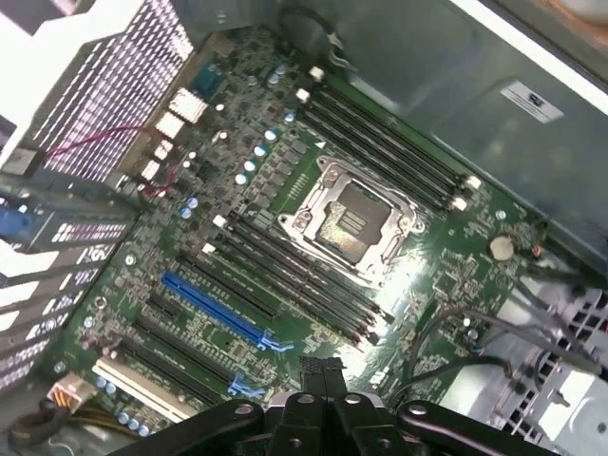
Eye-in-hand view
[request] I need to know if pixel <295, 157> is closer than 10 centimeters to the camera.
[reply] Nope
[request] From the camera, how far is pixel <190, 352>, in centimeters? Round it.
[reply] 29 centimeters
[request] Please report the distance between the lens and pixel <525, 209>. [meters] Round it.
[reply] 0.31 meters
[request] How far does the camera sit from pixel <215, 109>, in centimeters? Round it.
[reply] 29 centimeters
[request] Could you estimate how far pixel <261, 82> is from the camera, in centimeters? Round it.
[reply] 30 centimeters
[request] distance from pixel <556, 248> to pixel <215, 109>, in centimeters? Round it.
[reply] 31 centimeters
